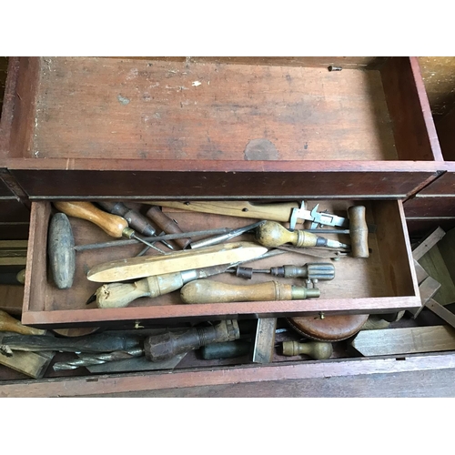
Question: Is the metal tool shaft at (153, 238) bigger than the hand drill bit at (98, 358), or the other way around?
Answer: metal tool shaft

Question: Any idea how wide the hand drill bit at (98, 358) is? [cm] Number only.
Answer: 1.1

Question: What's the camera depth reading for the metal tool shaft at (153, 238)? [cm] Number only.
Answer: 68.4

